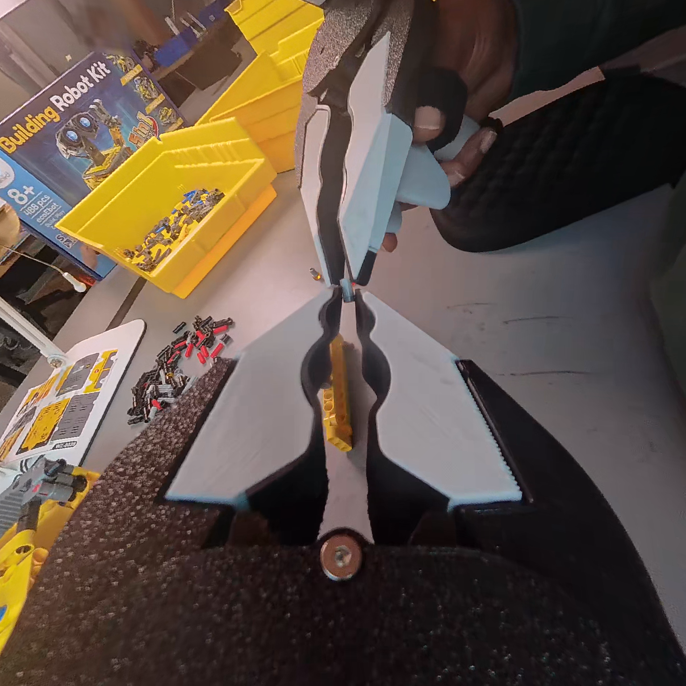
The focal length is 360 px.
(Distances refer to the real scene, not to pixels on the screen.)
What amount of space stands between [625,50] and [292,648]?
13.29 inches

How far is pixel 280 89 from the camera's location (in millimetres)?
394

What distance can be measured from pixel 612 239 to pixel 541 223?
0.042 metres

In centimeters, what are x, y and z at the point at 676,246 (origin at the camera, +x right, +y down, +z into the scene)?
(17.7, -5.2, 18.4)

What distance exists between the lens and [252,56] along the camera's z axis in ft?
2.859

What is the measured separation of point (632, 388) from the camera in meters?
0.171

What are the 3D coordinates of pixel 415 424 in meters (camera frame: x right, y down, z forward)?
(0.016, 0.017, 0.079)

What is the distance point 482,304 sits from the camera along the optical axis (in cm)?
23.7

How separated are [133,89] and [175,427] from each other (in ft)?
2.404

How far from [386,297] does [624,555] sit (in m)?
0.238

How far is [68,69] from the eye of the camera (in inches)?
20.59

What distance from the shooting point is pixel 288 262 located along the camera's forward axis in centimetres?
38.0

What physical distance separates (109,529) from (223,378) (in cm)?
3.8

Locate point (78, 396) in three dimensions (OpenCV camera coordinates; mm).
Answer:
(-290, 57, 407)

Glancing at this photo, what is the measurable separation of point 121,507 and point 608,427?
0.634 ft

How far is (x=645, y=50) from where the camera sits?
0.934ft

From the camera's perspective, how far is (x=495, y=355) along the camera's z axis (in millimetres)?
214

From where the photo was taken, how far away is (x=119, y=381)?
0.403 m
